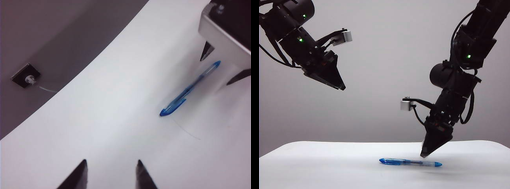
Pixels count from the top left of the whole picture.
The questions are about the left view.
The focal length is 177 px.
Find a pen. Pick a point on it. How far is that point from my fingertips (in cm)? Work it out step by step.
Where the fingertips would meet: pixel (111, 166), depth: about 9.5 cm
Pen: pixel (191, 88), depth: about 31.8 cm
Forward = object depth - fingertip depth = 31.8 - 9.5 = 22.3 cm
Right of the fingertips: about 12.0 cm
Down from the fingertips: about -4.9 cm
Straight-line distance = sqrt(forward^2 + right^2 + down^2) = sqrt(22.3^2 + 12.0^2 + (-4.9)^2) = 25.8 cm
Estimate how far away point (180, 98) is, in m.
0.31
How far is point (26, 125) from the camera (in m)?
0.31
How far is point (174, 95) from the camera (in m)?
0.32
